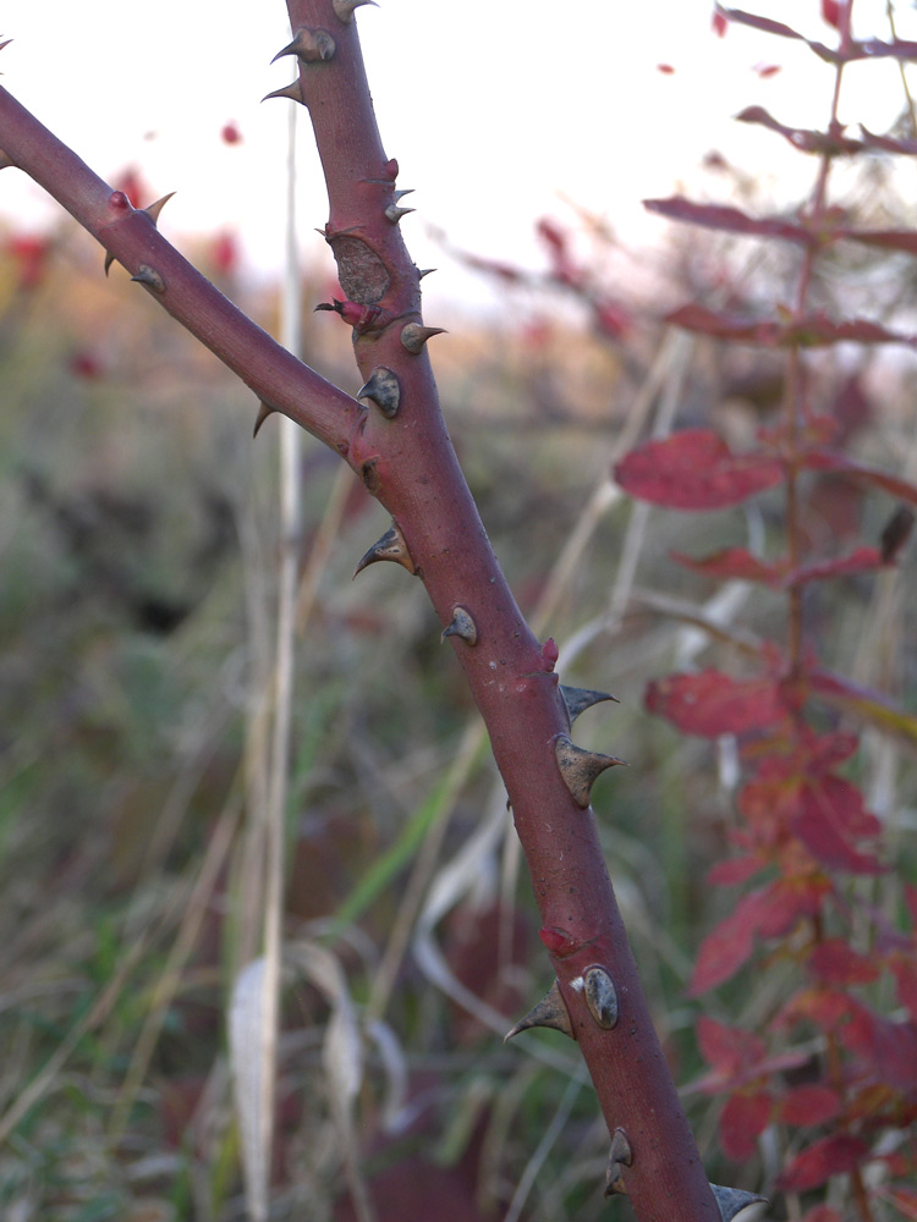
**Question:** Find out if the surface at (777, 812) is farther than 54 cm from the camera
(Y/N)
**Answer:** N

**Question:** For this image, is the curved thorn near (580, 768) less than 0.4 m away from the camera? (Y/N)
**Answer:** Y

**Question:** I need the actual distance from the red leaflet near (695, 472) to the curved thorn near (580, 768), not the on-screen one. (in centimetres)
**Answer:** 9.6 cm

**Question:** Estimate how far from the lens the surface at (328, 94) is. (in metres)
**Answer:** 0.196 m

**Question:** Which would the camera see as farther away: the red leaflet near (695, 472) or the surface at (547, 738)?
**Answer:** the red leaflet near (695, 472)

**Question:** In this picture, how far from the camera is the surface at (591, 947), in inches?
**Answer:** 7.8 in

